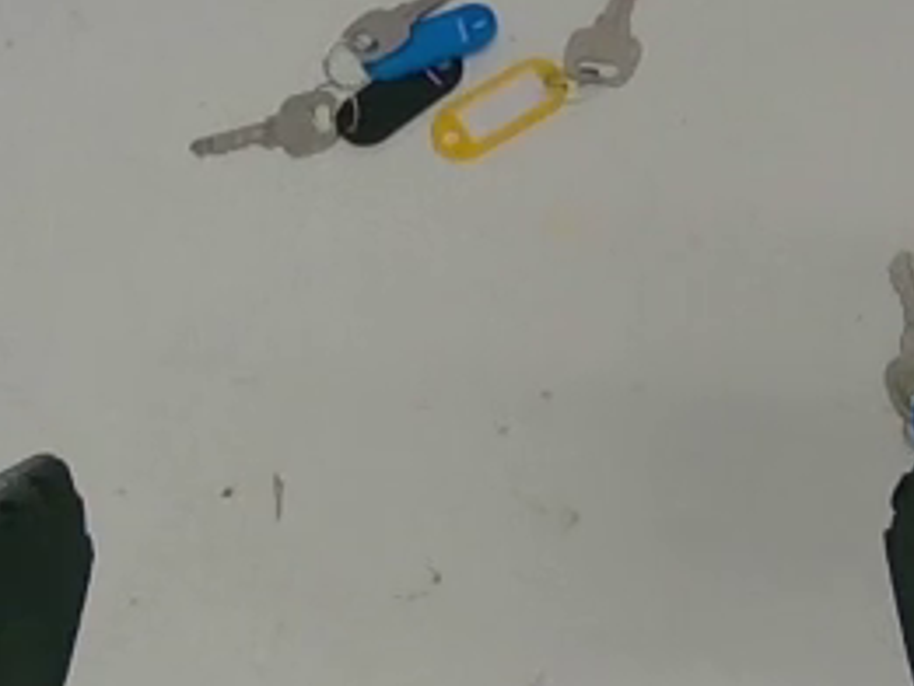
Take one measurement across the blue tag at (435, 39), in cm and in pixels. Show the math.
Actual size ≈ 4.3 cm
Opposite edges: (376, 59), (496, 20)
Size in the image = √((496 − 376)² + (59 − 20)²) = 126 px
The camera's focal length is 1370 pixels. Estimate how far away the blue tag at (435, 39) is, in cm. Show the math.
Depth = focal length × actual size / size in the image = 1370 × 4.3 / 126 = 46.8 cm
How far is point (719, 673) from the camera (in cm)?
36.2
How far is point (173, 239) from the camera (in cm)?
45.8
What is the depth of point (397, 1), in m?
0.482
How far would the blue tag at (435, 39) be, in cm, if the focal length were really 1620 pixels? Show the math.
Depth = focal length × actual size / size in the image = 1620 × 4.3 / 126 = 55.3 cm
